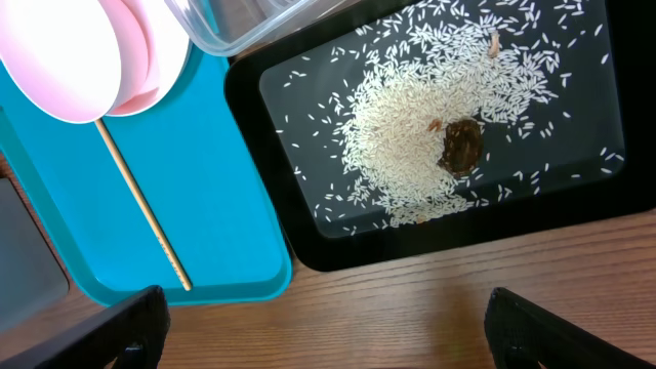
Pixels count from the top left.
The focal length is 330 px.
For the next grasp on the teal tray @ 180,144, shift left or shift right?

Left

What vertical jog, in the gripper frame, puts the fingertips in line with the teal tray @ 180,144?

Down: 1.1 inches

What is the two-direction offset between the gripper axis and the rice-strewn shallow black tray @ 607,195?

Right: 8.0 inches; down: 1.4 inches

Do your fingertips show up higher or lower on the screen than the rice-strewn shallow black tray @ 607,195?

Lower

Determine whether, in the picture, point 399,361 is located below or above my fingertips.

Below

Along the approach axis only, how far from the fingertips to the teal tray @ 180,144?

9.4 inches

